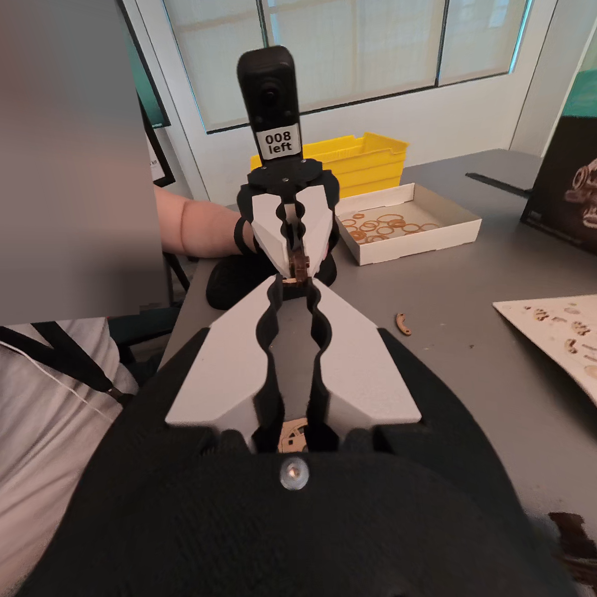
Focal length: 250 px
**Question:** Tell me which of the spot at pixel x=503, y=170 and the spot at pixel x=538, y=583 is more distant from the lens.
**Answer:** The spot at pixel x=503, y=170

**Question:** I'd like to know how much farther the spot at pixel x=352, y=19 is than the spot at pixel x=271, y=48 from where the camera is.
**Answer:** 190.1 centimeters

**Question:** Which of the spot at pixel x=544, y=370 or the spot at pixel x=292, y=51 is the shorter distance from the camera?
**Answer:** The spot at pixel x=544, y=370

